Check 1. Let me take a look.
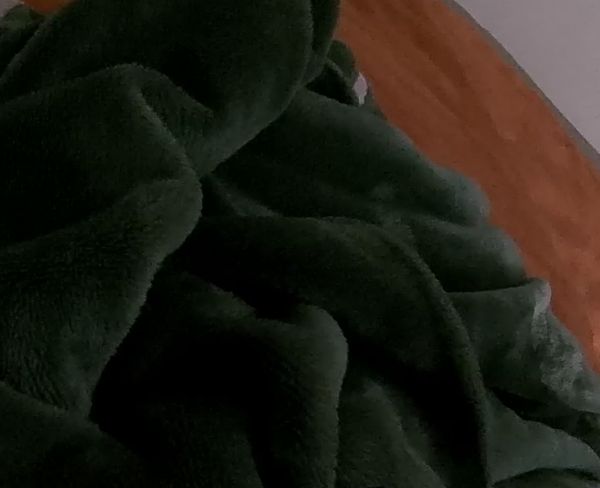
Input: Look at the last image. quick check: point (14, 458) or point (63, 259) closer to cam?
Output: Pretty sure it's point (14, 458).
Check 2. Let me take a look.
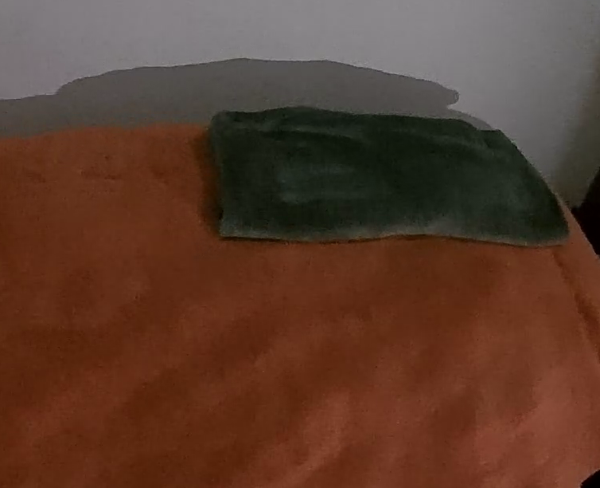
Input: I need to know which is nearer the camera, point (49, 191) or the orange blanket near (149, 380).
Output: Pretty sure it's the orange blanket near (149, 380).
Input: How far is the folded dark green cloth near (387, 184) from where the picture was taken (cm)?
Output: Roughly 67.4 centimeters from the viewpoint.
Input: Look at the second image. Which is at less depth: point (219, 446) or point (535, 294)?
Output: Pretty sure it's point (219, 446).
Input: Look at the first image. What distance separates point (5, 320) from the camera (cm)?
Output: That's 9.4 centimeters.
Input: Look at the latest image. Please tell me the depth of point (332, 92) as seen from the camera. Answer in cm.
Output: The depth is 98.6 centimeters.
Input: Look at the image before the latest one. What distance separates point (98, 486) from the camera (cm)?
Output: Roughly 8.6 centimeters from the viewpoint.
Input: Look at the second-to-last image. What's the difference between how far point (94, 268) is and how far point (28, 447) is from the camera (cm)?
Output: About 2.3 centimeters further away.
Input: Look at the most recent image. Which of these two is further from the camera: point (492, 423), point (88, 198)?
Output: Probably point (88, 198).
